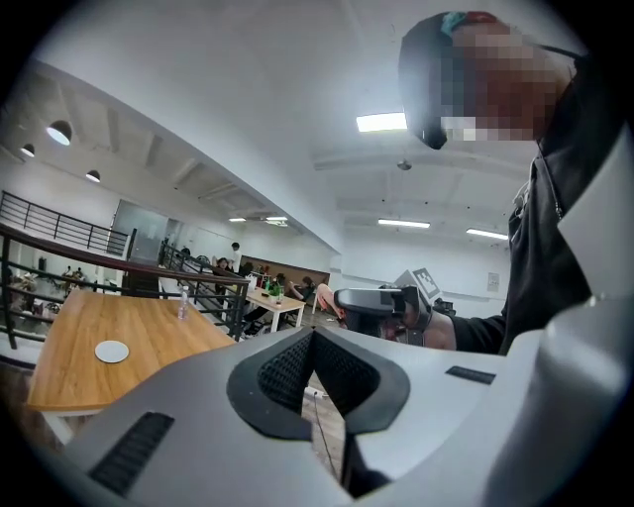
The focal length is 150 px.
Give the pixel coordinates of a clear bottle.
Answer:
(183, 303)

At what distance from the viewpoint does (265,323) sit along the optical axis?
2190 millimetres

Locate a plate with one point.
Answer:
(112, 350)

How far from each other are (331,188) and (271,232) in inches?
114.04

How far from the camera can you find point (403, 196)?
246.4 cm

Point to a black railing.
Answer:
(58, 252)

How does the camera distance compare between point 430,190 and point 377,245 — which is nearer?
point 430,190

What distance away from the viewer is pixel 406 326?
191 millimetres

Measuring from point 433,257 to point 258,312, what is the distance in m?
3.993

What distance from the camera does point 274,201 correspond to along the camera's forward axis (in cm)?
174.6

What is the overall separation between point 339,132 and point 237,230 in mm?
5283

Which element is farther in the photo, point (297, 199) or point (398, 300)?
point (297, 199)

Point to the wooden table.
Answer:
[69,365]

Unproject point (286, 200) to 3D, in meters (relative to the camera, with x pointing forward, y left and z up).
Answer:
(1.926, 0.397, 0.777)

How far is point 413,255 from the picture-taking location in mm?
3330

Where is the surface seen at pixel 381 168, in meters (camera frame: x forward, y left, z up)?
(2.003, -1.008, 1.377)

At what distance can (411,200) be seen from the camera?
2487 millimetres

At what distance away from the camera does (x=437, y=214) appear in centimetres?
257.3

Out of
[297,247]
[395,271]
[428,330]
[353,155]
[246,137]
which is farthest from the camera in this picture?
[297,247]

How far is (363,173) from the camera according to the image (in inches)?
88.27

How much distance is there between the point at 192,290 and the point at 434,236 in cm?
545.7
